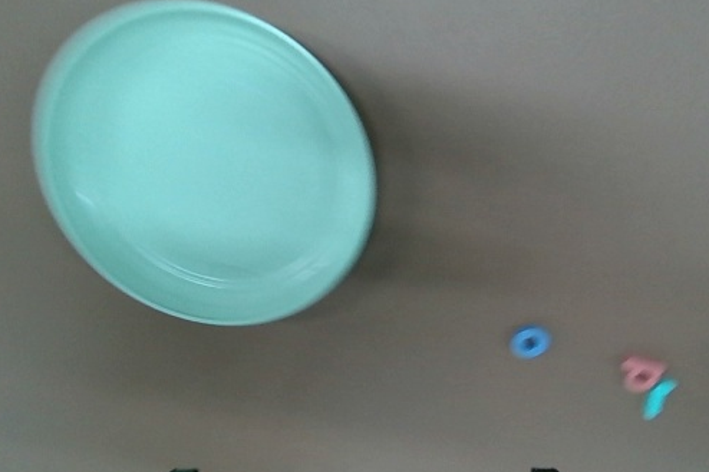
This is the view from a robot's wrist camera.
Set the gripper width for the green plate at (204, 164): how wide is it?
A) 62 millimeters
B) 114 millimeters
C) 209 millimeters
C
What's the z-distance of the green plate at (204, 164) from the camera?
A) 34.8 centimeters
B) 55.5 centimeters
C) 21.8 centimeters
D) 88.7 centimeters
A
